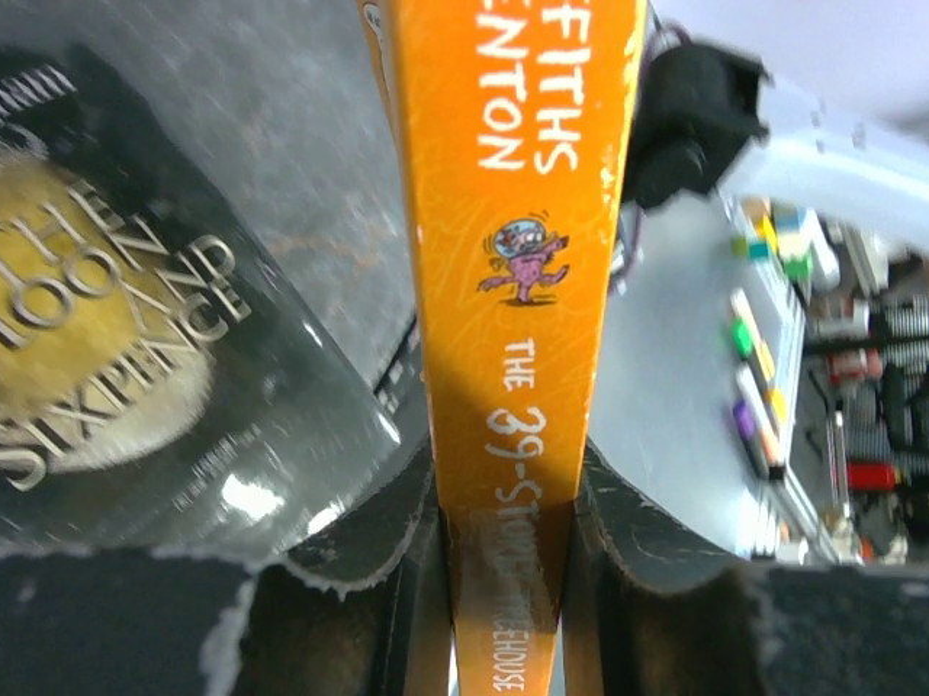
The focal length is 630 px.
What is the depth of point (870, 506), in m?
3.706
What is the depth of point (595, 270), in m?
0.071
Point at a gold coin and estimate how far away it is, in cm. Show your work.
Pixel: (39, 390)
Edges: (52, 166), (52, 471)
Span in the image = 471 - 166 = 305 px
True span ≈ 10.2 cm
Depth = focal length × true span / span in the image = 630 × 10.2 / 305 = 21.1 cm
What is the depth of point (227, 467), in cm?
24.5
